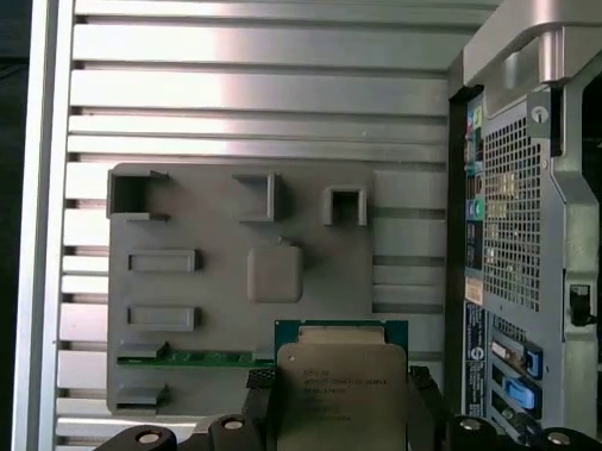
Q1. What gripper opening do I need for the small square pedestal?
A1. 29 millimetres

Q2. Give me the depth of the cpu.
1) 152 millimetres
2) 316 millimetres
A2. 1

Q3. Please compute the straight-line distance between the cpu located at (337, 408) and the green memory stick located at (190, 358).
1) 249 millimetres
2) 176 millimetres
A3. 1

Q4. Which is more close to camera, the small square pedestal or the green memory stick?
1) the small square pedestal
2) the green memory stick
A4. 1

